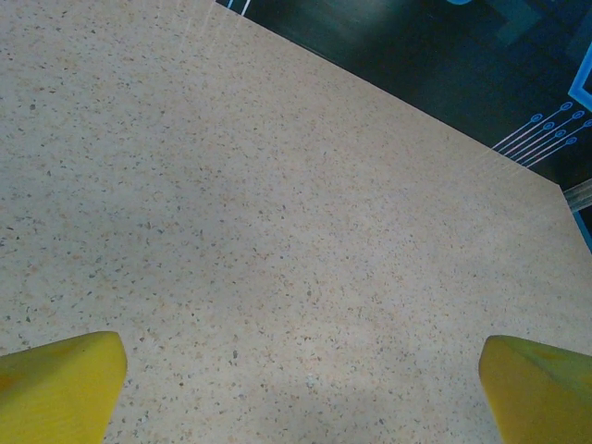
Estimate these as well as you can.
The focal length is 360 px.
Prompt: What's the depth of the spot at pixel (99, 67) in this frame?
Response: about 0.309 m

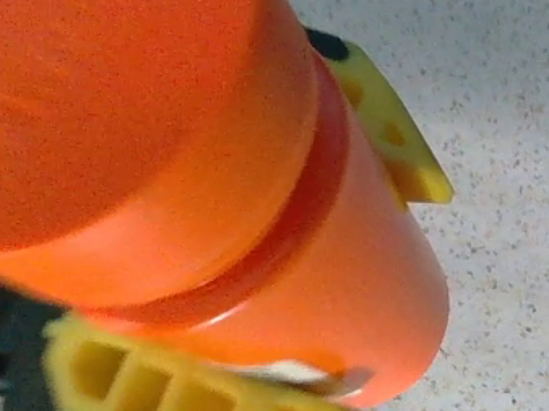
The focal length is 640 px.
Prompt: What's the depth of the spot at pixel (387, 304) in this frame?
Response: about 0.114 m

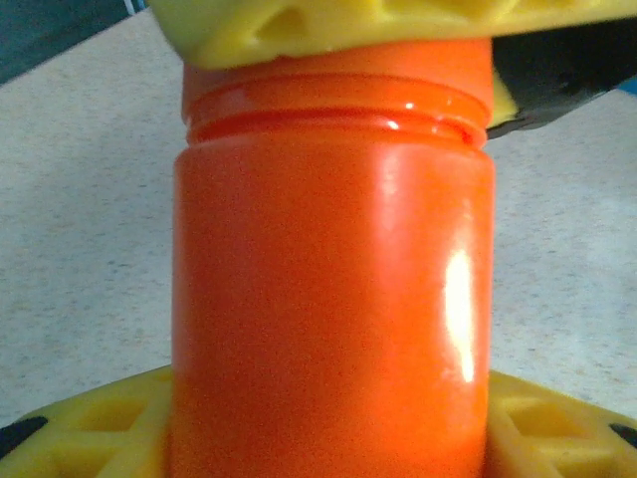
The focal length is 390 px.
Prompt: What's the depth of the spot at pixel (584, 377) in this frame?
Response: about 0.271 m

